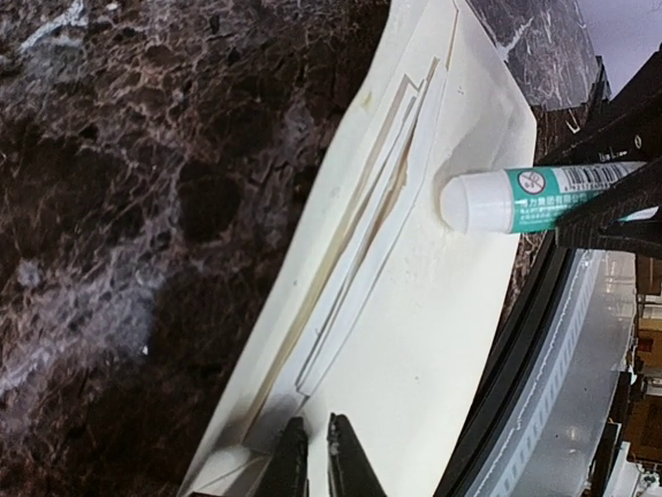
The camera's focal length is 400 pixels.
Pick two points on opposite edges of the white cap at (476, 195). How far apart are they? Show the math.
True span ≈ 2.0 cm
Edge pixels: (476, 174), (476, 231)
Apparent span = 231 - 174 = 57 px
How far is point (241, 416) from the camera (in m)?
0.086
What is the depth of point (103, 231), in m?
0.070
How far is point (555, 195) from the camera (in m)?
0.119
